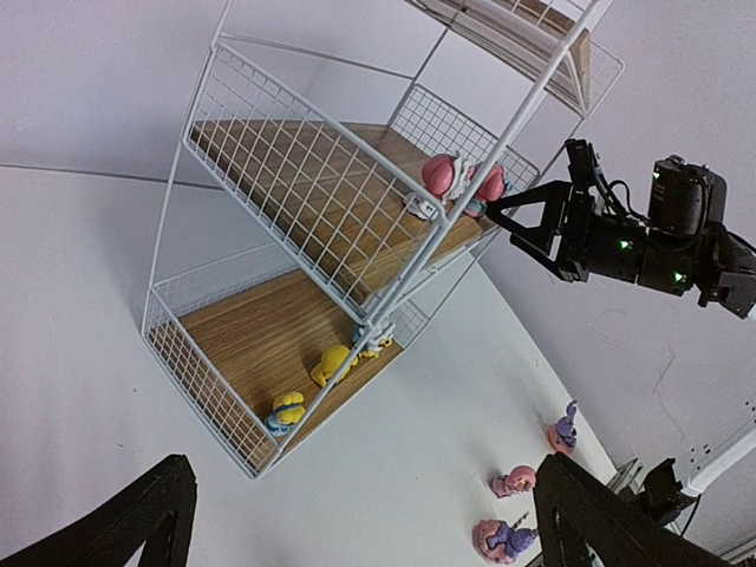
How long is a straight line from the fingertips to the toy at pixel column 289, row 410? The toy at pixel column 289, row 410 is 28.5 centimeters away.
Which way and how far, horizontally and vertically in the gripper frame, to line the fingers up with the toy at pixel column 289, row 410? It's 7.2 centimeters left and 17.9 centimeters down.
